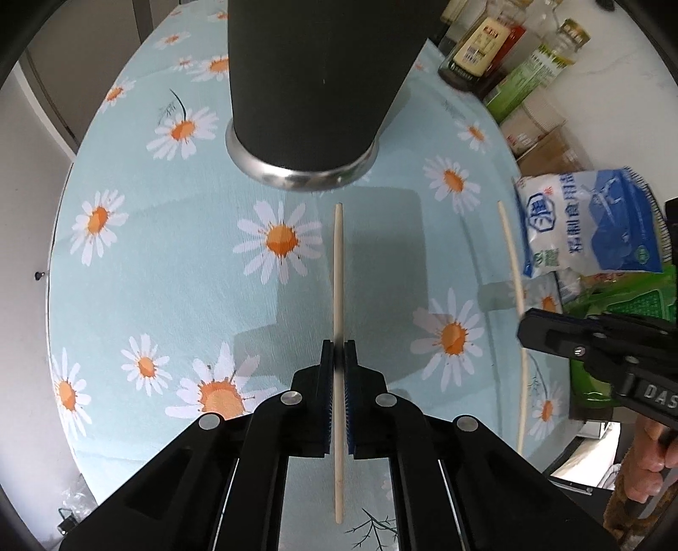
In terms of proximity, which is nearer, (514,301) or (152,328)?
(152,328)

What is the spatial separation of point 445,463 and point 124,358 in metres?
0.18

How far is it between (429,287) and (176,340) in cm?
16.6

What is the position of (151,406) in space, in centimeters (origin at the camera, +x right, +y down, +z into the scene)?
(-11.6, 7.5, 11.6)

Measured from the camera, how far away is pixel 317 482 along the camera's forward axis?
0.13 meters

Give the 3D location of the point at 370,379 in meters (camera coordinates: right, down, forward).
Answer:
(0.011, 0.035, 0.091)

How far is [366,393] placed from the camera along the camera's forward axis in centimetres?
8.4

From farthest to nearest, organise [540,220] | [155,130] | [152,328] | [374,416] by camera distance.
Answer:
1. [540,220]
2. [155,130]
3. [152,328]
4. [374,416]

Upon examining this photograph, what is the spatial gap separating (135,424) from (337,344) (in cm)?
14.3

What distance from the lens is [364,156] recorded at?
174mm

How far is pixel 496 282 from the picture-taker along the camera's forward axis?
0.19m

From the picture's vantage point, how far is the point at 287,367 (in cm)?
14.2

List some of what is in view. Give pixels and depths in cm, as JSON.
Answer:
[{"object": "chopstick", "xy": [337, 271], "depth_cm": 14.6}]

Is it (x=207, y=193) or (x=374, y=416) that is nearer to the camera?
(x=374, y=416)

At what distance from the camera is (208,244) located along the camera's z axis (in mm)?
146

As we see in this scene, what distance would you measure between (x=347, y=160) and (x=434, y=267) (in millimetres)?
96

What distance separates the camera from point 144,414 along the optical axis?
113 millimetres

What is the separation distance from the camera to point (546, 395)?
0.601 ft
